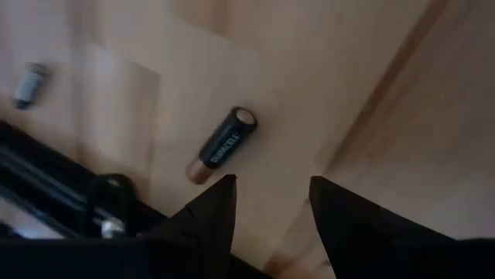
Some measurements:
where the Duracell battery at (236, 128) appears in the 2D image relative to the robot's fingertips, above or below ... above
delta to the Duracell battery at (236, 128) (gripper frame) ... left 2 cm, then up 2 cm, then forward 2 cm
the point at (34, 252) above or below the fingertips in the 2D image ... below
